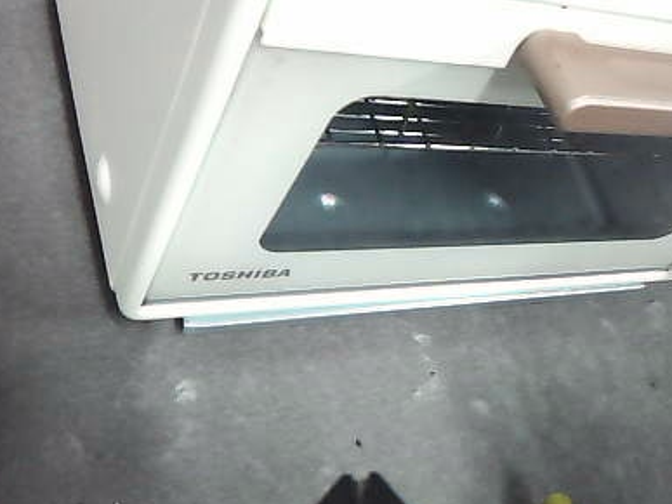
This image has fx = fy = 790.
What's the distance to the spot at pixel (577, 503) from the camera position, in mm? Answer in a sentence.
The z-distance from the camera to the spot at pixel (577, 503) is 373 millimetres.
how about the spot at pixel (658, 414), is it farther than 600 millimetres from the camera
No.
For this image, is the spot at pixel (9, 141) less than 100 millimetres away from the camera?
No.
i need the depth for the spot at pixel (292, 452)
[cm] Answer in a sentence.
Along the camera's viewing axis, the spot at pixel (292, 452) is 33.0 centimetres out.
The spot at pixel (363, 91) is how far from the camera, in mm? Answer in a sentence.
The range from the camera to the spot at pixel (363, 91) is 220 millimetres.
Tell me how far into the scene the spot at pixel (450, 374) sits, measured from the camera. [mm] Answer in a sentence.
The spot at pixel (450, 374) appears at a camera distance of 384 millimetres.
